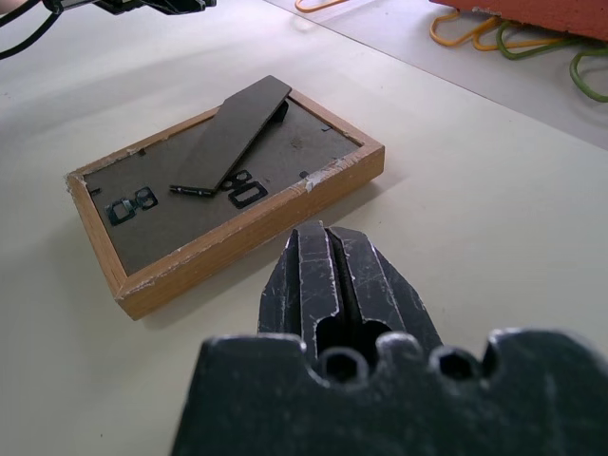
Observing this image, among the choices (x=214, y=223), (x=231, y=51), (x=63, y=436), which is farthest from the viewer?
(x=231, y=51)

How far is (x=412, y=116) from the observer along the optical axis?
0.274 m

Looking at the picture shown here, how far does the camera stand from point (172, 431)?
145 mm

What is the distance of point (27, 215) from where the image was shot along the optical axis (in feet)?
0.818

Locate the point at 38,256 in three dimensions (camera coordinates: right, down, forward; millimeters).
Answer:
(-155, 17, 220)

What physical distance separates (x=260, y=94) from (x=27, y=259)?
18.4cm

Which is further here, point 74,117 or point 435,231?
point 74,117

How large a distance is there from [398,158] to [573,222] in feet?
0.336

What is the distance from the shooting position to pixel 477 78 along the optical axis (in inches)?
11.70

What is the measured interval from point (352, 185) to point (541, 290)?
0.357 ft

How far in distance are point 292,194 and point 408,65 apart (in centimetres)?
20.2

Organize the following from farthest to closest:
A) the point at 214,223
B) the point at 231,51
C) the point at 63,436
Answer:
the point at 231,51
the point at 214,223
the point at 63,436

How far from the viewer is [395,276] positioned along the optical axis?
0.252ft

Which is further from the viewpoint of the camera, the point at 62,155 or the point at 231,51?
the point at 231,51

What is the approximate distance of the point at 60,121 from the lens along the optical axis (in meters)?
0.337

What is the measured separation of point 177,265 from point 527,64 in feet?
1.020

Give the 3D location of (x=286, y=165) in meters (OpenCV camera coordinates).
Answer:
(-0.007, -0.037, 0.222)

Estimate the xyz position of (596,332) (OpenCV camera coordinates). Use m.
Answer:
(0.123, 0.044, 0.154)

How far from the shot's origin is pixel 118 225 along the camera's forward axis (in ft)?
0.677

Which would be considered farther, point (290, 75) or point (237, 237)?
point (290, 75)

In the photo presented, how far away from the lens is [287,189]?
20.7cm

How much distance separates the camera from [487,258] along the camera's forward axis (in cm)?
18.4

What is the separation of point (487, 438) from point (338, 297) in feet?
0.104
